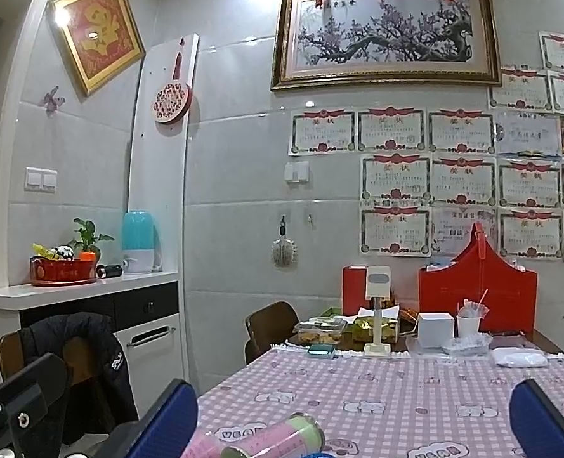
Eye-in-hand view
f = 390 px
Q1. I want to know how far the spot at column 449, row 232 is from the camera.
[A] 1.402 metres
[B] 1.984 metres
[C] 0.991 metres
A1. A

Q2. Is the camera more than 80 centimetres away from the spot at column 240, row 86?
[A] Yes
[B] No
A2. A

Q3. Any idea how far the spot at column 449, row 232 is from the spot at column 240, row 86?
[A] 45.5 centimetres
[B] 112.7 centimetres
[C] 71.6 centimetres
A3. B

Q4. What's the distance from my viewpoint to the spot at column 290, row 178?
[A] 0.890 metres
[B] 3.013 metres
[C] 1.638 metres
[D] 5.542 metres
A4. C

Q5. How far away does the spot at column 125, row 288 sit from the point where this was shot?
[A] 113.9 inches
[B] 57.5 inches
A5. B

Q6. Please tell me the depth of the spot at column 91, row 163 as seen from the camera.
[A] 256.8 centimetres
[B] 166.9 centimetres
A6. B

